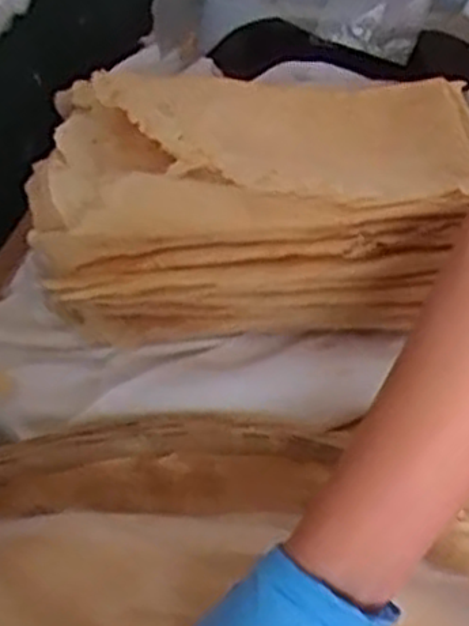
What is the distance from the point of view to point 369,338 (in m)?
0.624

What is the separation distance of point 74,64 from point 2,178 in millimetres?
196

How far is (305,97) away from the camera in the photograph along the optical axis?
740 millimetres

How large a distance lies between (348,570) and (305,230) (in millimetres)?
230

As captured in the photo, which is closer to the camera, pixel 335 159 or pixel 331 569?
pixel 331 569

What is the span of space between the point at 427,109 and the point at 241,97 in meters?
0.143

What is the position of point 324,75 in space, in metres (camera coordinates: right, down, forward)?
(0.078, -0.205, 0.812)

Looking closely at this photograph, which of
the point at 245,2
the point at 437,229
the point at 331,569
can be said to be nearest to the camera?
the point at 331,569

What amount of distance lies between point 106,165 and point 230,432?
204 millimetres

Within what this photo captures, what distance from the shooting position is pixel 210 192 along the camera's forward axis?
618 millimetres

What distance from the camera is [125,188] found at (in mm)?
616

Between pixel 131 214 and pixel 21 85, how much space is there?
0.397 metres

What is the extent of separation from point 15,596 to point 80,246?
0.210m

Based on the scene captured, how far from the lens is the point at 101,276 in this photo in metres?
0.596

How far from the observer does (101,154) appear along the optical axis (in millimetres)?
667

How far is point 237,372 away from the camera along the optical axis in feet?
1.994

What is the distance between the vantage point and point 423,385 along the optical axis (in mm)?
435

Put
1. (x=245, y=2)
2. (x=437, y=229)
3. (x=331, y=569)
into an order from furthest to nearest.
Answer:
(x=245, y=2)
(x=437, y=229)
(x=331, y=569)

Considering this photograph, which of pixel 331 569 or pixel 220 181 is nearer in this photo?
pixel 331 569

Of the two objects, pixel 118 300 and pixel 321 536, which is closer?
pixel 321 536

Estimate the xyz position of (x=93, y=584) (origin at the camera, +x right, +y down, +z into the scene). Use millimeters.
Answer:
(-78, 152, 546)

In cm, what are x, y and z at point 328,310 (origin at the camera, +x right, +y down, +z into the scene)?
(6.2, -0.1, 61.4)

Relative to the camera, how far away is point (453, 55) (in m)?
0.764
